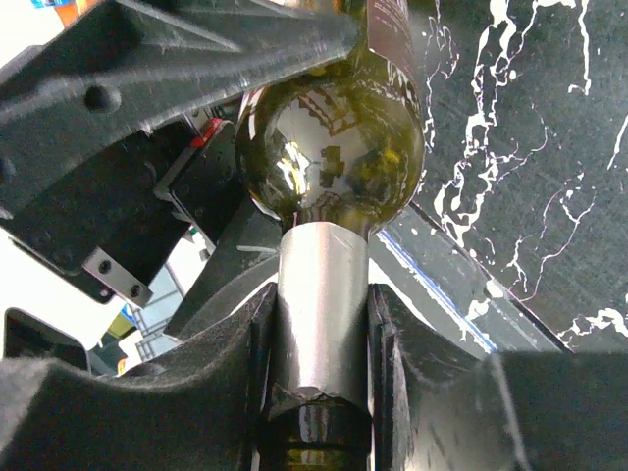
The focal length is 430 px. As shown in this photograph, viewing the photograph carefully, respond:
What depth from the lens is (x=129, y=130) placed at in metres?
0.133

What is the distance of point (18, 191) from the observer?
126 mm

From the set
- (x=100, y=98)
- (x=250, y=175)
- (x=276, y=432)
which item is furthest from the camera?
(x=250, y=175)

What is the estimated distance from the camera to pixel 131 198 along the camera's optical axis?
0.179 m

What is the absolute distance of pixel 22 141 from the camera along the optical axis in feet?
0.398

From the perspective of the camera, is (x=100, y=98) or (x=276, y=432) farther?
(x=100, y=98)

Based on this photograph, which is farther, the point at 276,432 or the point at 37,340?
the point at 37,340

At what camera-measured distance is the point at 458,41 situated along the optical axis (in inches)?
9.84

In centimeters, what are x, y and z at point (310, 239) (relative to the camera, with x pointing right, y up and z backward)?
(-0.1, -0.1, -13.0)

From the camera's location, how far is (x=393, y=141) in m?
0.140

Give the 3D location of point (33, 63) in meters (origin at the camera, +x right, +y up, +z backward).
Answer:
(-0.077, 0.047, -0.123)

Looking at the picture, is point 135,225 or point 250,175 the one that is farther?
point 135,225

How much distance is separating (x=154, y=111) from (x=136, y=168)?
54 millimetres

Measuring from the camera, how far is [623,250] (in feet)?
0.700

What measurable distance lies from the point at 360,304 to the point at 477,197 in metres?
0.201

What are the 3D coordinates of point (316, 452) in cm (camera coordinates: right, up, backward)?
(0.1, -5.3, -10.2)

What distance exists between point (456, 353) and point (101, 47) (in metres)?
0.130

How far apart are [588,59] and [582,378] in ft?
0.697

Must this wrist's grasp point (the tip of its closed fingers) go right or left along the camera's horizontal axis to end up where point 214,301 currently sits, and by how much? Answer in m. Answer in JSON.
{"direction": "left", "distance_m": 0.049}

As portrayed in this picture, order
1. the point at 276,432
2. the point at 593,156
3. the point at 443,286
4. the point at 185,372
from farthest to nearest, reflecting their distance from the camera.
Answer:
the point at 443,286 > the point at 593,156 > the point at 276,432 > the point at 185,372

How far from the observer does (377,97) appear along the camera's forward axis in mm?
139

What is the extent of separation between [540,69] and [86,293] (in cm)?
23.9

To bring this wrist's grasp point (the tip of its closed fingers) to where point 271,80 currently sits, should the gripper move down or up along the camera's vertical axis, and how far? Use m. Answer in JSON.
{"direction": "up", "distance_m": 0.065}

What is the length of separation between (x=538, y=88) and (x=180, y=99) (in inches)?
7.29

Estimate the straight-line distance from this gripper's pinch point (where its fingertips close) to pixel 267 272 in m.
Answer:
0.058

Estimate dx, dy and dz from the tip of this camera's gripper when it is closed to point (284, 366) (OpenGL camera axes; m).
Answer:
(-0.012, -0.016, 0.033)

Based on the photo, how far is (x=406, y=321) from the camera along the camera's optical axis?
10.3cm
